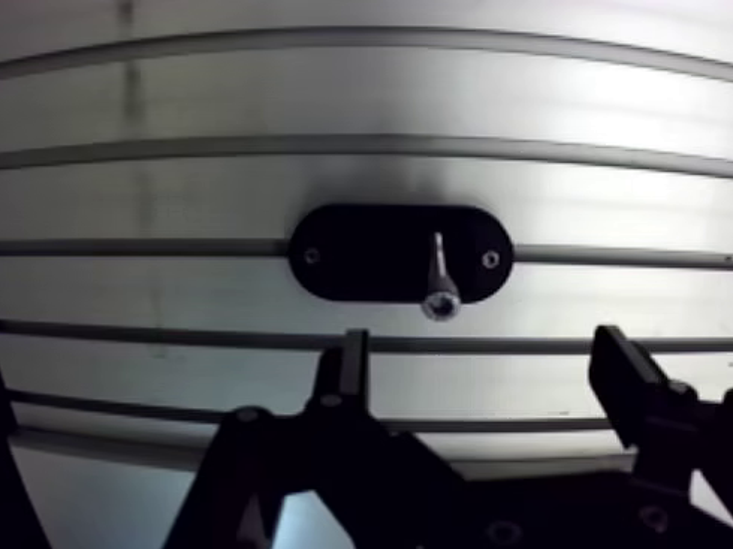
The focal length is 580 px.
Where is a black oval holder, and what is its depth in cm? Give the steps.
Pixel: (400, 252)
Opposite edges: (287, 260), (513, 264)
Apparent size = √((513 - 287)² + (264 - 260)²) = 226 px
Actual size ≈ 10.4 cm
Depth = focal length × actual size / apparent size = 580 × 10.4 / 226 = 26.7 cm
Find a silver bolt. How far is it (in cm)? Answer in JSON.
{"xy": [437, 280], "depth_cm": 22.7}
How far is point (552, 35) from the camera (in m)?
0.23
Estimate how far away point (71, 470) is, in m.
0.32
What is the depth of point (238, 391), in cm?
30.3
